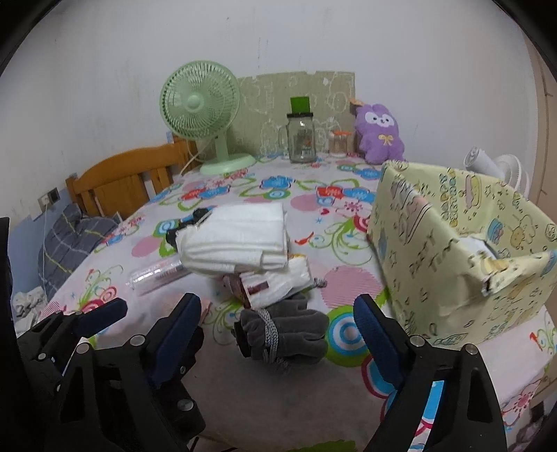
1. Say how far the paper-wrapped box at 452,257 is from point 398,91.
717 mm
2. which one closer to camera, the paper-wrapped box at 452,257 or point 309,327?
the paper-wrapped box at 452,257
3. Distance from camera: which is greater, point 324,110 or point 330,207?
point 324,110
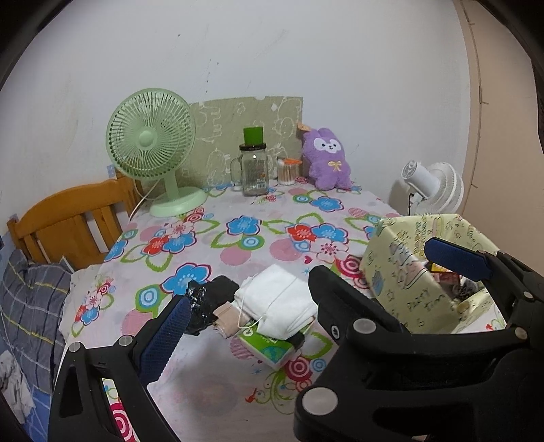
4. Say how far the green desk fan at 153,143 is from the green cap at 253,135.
250 mm
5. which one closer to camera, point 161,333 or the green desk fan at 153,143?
point 161,333
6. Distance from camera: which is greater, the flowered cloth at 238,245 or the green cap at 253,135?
the green cap
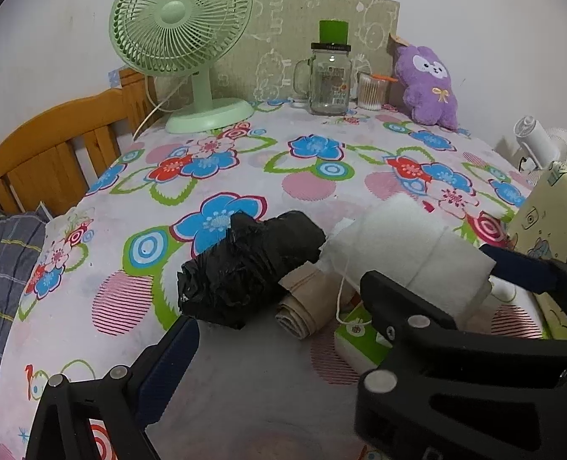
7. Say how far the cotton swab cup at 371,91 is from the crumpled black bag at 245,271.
498 mm
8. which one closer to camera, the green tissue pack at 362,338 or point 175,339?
point 175,339
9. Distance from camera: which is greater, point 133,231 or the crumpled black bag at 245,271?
point 133,231
